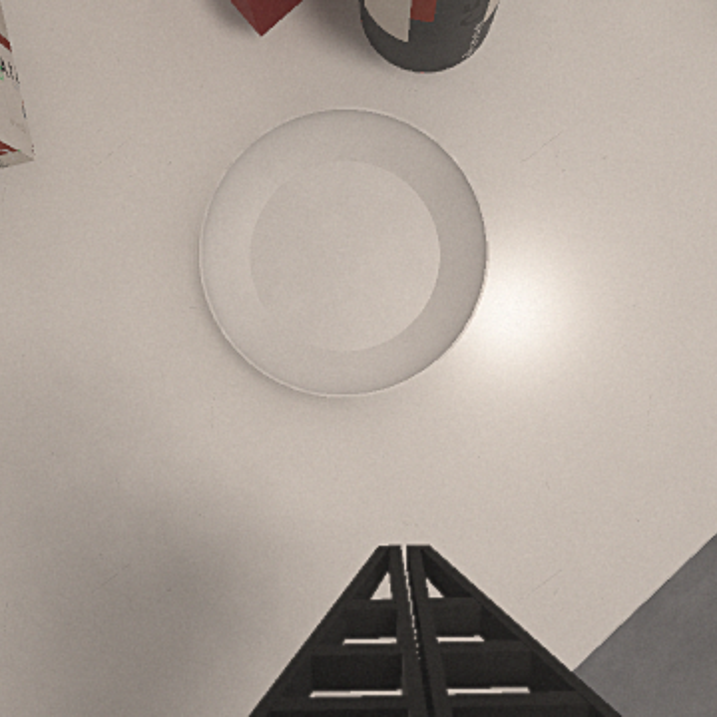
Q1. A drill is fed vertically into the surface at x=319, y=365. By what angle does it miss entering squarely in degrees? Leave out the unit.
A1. 25

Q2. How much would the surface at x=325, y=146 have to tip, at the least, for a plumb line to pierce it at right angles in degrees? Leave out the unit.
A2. 24

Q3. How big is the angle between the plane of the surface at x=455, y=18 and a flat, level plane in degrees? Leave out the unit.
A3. 90

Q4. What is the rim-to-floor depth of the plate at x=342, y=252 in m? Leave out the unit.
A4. 0.015

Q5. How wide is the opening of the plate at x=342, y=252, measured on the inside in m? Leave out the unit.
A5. 0.137

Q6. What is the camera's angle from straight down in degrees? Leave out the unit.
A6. 2

